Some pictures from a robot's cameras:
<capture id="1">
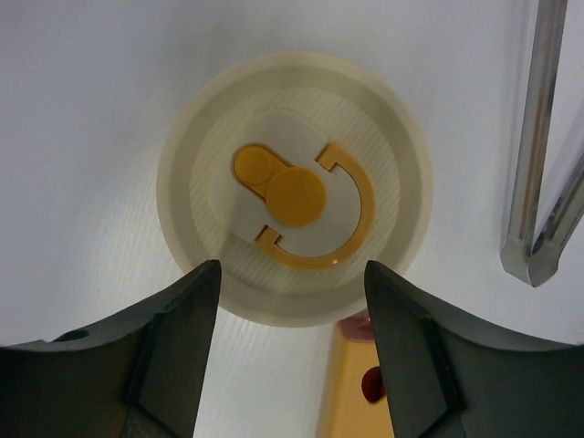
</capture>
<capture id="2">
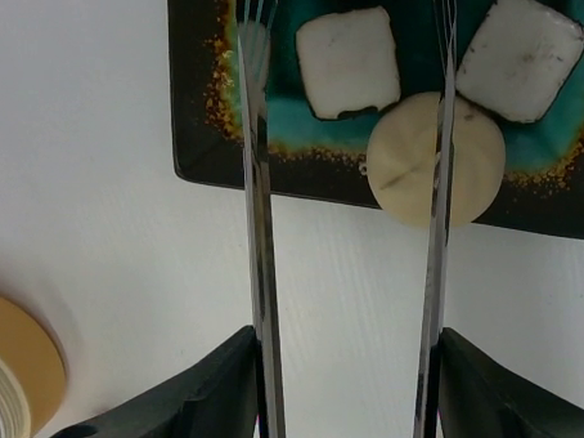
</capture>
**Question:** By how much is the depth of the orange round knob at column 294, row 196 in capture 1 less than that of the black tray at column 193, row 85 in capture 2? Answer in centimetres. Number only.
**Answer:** 8.0

